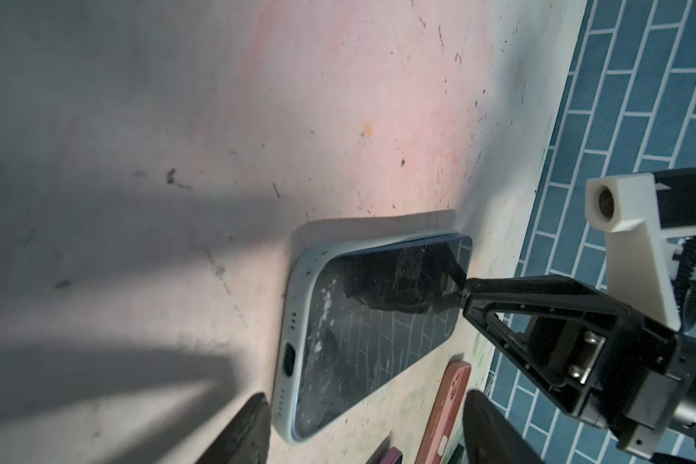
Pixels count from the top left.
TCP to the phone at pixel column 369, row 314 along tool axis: 4.0cm.
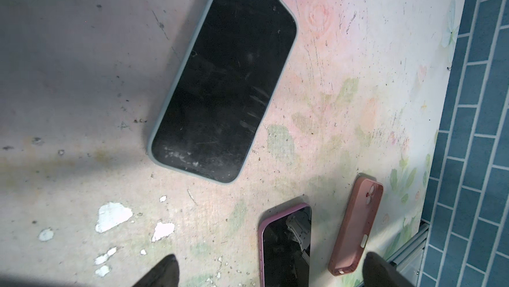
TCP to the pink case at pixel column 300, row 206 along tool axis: 11.2cm.
